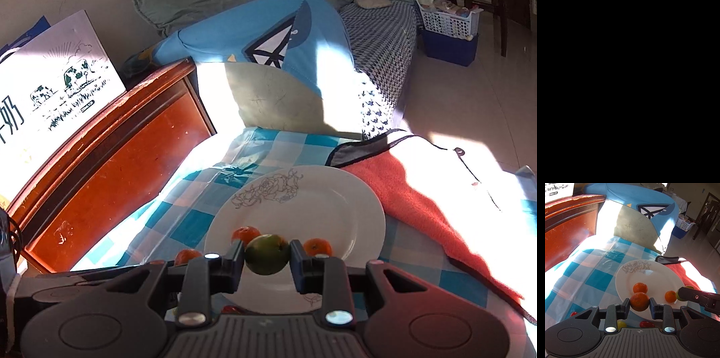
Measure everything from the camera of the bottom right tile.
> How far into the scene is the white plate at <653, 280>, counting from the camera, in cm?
About 28.1 cm.
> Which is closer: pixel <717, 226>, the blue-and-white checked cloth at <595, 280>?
The blue-and-white checked cloth at <595, 280> is the nearer one.
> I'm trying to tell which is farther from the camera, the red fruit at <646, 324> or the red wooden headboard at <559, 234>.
The red wooden headboard, I'd say.
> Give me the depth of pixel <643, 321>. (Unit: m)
About 0.177 m from the camera.
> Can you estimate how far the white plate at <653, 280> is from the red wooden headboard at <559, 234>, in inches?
~11.9 in
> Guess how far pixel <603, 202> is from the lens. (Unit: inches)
I'd estimate 12.9 in.
